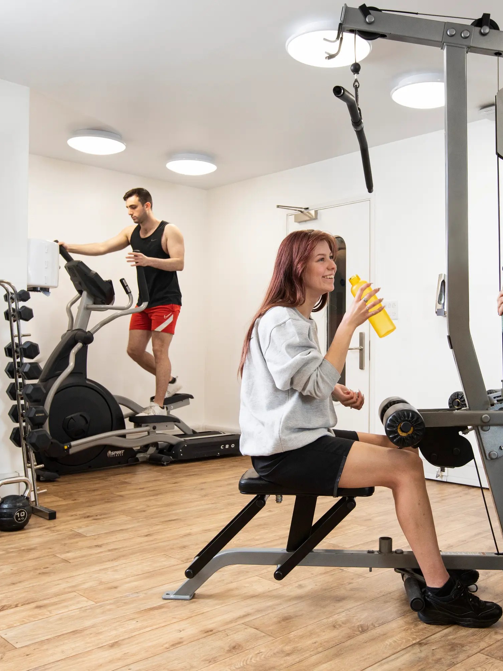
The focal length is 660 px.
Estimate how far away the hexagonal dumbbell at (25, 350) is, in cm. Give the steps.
Edge pixels: (4, 348), (39, 350)
Real size ~ 16.8 cm
Size in the image = sqrt((39 - 4)**2 + (350 - 348)**2) = 35 px
Depth = focal length * real size / size in the image = 660 * 16.8 / 35 = 316.8 cm
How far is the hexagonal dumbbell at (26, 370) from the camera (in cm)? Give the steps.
Edge pixels: (4, 370), (42, 371)
Real size ~ 18.1 cm
Size in the image = sqrt((42 - 4)**2 + (371 - 370)**2) = 38 px
Depth = focal length * real size / size in the image = 660 * 18.1 / 38 = 314.4 cm
